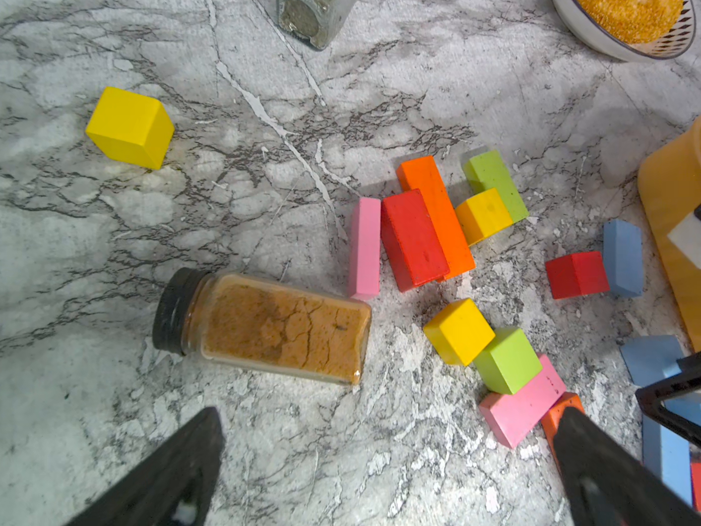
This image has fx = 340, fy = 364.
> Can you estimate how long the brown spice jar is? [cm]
10.3 cm.
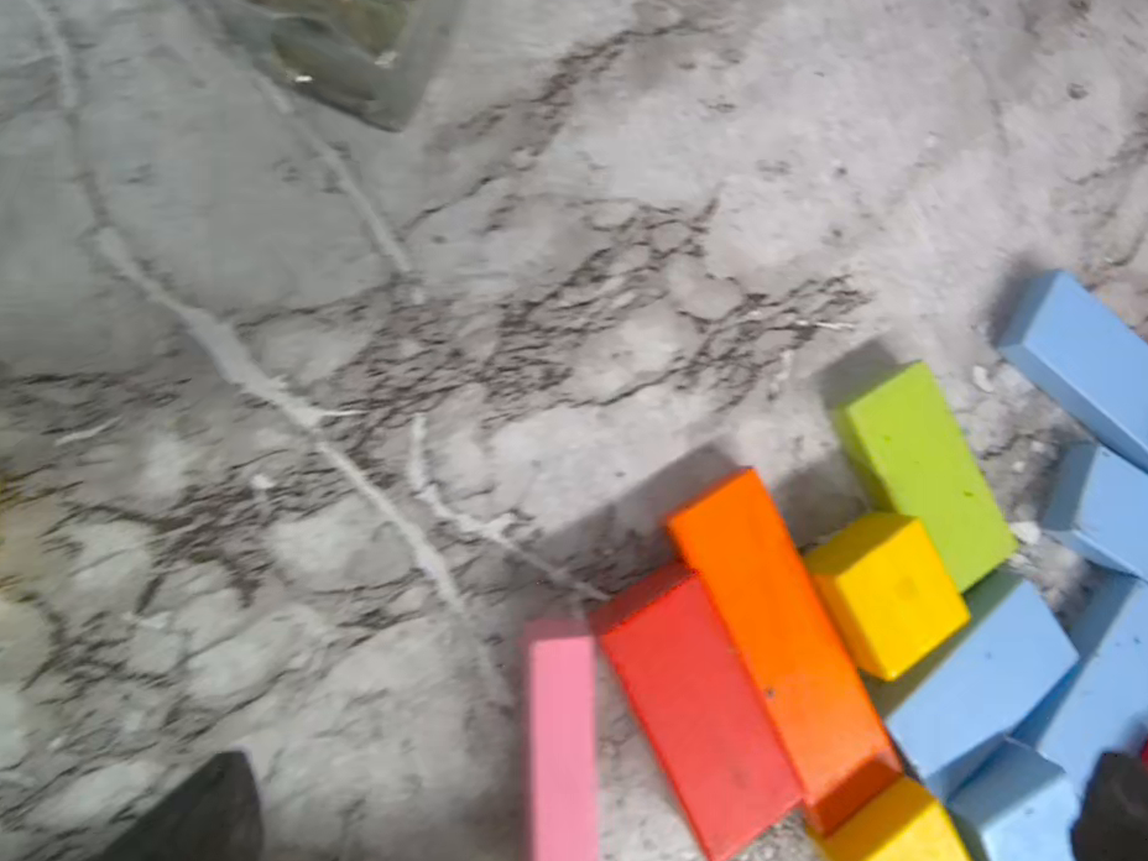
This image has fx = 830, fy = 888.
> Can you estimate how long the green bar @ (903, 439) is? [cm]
5.9 cm.
